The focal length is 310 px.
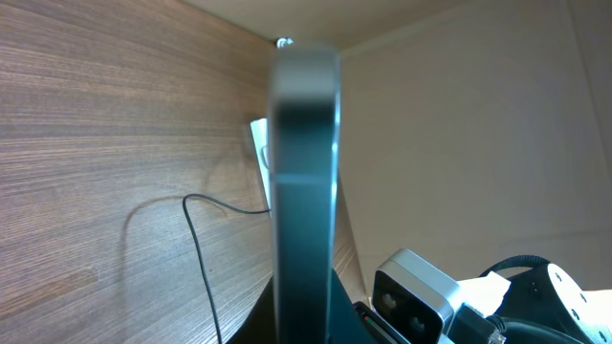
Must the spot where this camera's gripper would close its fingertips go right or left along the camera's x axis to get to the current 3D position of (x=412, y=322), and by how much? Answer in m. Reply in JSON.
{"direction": "right", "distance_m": 0.059}

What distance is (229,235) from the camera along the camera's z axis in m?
0.514

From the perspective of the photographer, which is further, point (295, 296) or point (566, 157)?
point (566, 157)

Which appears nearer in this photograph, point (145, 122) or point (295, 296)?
point (295, 296)

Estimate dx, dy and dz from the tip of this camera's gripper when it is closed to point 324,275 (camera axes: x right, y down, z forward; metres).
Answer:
(0.004, -0.014, -0.036)

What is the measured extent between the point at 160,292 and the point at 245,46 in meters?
0.511

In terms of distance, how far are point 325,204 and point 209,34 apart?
1.993 feet

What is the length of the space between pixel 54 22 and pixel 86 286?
29.1 centimetres

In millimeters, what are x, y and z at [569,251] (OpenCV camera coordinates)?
(647, 194, 754)

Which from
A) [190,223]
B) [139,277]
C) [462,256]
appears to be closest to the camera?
[139,277]

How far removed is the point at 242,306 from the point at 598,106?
0.869 metres

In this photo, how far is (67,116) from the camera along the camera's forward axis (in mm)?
334

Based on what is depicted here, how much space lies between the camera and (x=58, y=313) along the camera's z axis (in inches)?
11.55

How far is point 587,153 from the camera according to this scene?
71.4 cm

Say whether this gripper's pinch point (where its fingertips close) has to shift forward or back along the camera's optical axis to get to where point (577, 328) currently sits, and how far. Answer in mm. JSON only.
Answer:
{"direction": "forward", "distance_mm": 82}

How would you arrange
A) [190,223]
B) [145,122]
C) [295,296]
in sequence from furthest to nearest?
[190,223] > [145,122] > [295,296]

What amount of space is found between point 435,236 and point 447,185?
150 millimetres

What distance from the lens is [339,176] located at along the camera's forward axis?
3.236ft

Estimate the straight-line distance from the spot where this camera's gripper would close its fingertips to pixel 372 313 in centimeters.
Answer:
12.6

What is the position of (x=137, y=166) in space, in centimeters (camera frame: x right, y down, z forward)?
(-21.7, -0.8, 39.5)

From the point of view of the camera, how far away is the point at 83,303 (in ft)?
1.026

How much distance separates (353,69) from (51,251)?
32.64 inches

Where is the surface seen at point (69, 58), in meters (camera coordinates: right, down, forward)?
(-0.269, -0.130, 0.348)

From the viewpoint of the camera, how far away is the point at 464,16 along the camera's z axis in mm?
781

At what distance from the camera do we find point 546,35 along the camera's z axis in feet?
2.350

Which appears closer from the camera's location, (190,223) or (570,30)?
(190,223)

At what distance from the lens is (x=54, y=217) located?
0.306 m
